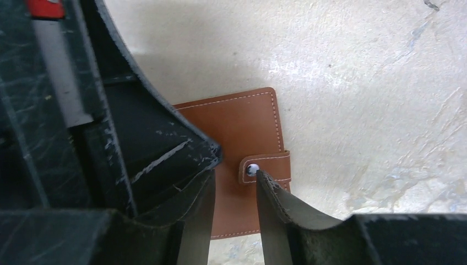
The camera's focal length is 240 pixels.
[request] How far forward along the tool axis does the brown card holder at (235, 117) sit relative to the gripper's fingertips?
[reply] 4.1 cm
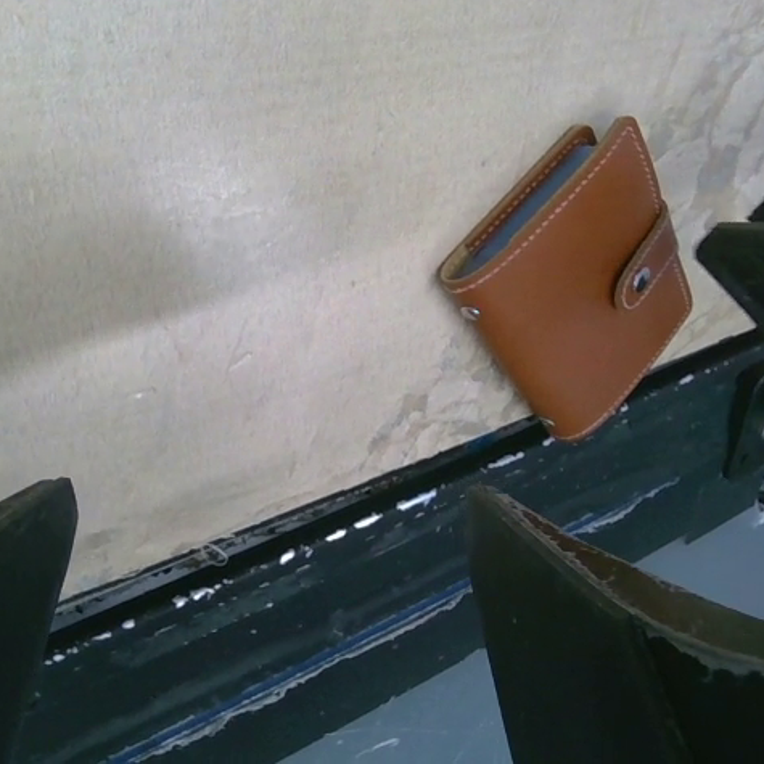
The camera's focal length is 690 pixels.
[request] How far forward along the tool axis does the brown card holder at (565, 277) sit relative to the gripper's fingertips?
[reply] 9.9 cm
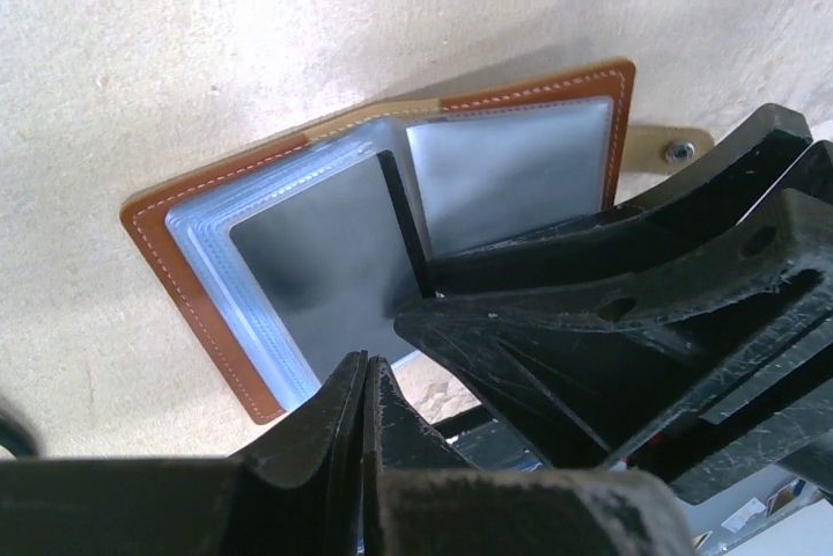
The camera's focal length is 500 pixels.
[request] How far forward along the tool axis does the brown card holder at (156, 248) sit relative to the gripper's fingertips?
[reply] 2.4 cm
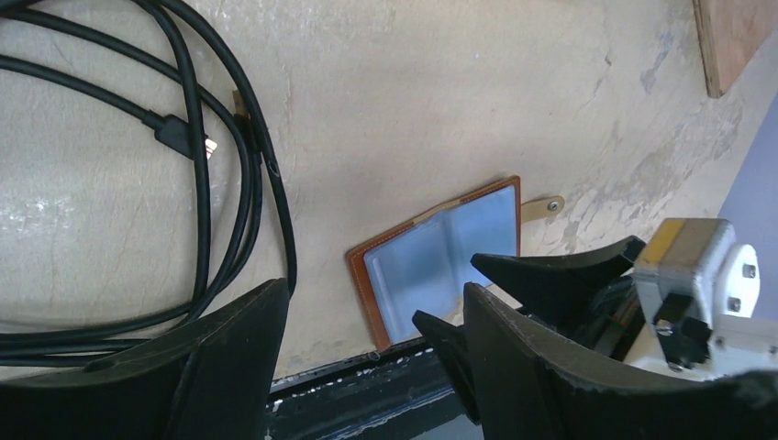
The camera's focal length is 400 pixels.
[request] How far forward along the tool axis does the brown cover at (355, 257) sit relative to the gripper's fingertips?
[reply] 8.7 cm
